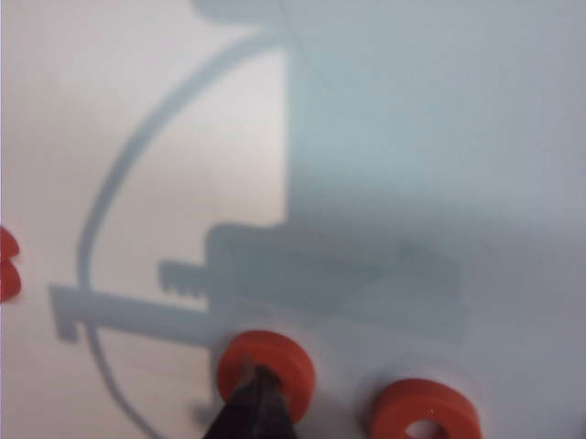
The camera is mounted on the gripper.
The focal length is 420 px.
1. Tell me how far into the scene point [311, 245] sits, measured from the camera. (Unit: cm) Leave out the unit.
8.9
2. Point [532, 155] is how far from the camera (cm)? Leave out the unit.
7.3
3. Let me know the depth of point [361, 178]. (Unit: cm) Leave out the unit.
8.1
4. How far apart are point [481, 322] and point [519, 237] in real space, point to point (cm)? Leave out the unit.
2.0
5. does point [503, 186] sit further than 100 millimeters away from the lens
no
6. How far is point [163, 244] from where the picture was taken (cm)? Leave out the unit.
9.7
